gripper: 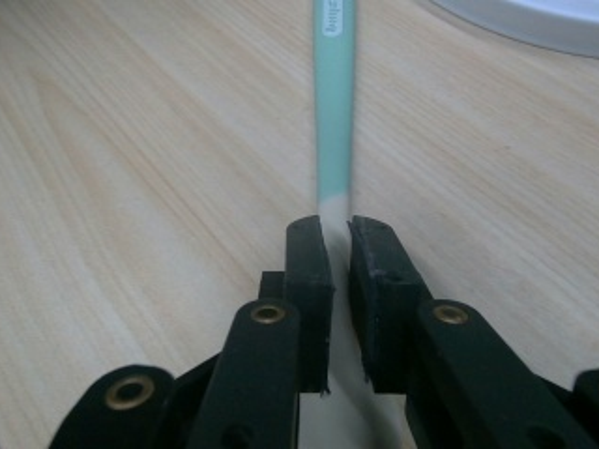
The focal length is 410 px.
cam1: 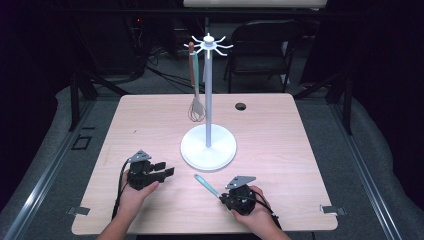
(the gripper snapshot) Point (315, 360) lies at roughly 7.4 cm from the camera.
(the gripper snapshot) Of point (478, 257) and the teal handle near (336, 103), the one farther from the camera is the teal handle near (336, 103).
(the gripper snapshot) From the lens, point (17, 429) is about 11.0 cm away.
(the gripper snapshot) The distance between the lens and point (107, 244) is 12.9 cm.
